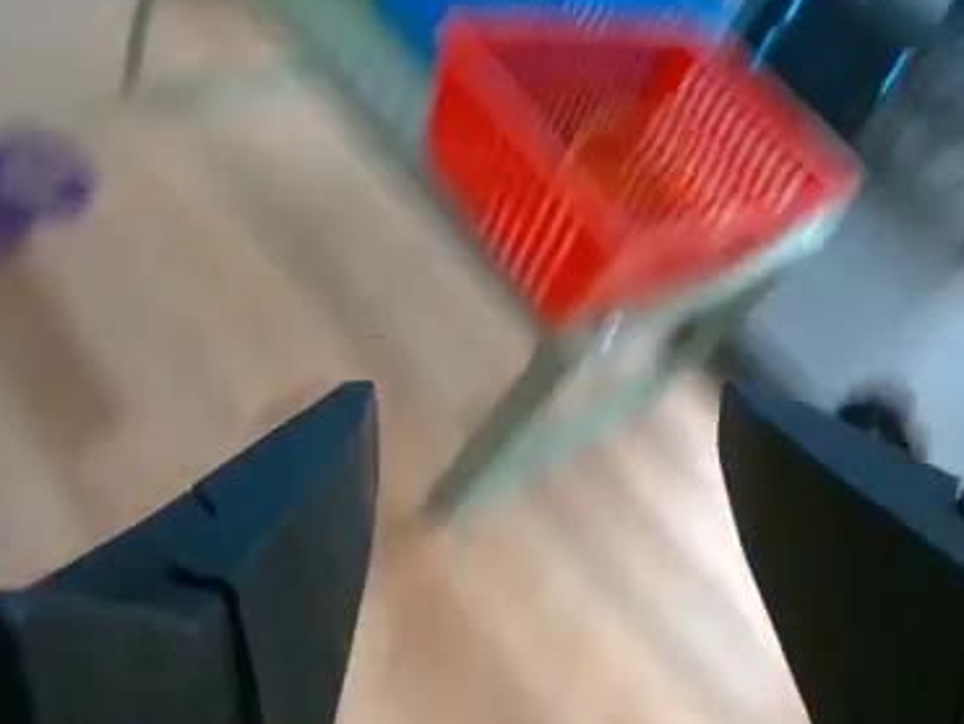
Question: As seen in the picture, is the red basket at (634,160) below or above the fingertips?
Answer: Above

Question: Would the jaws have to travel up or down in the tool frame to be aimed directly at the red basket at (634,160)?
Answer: Down

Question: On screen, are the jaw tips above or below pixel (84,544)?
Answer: Above

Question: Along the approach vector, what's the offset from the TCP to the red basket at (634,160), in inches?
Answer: 11.5 inches

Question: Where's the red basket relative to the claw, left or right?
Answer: Right

